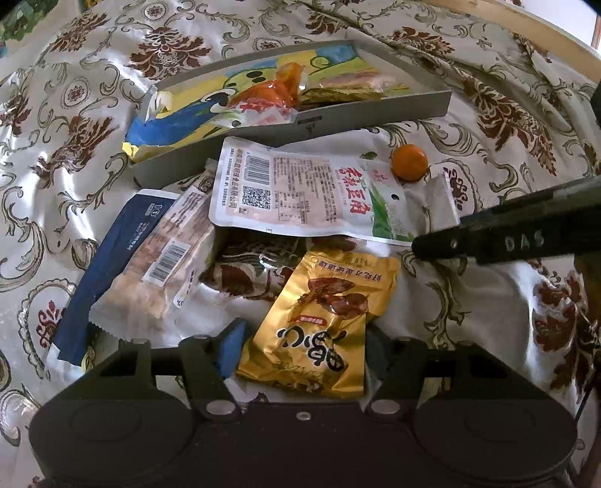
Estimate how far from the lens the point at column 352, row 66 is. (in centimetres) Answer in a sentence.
The range from the camera to the point at column 352, row 66 is 36.5 cm.
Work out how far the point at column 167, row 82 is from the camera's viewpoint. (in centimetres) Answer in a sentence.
The point at column 167, row 82 has a depth from the camera of 34.1 cm.
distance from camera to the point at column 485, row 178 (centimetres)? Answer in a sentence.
Relative to the camera, the point at column 485, row 178 sits at a depth of 23.3 cm.
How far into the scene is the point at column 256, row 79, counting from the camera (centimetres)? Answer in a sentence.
Along the camera's viewing axis, the point at column 256, row 79 is 35.7 cm out.
